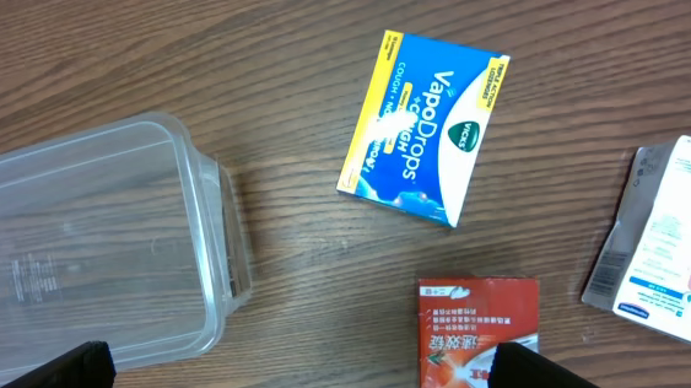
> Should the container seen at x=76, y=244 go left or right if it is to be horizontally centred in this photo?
right
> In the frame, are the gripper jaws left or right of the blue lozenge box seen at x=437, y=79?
left
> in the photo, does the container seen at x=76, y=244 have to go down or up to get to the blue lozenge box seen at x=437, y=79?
up
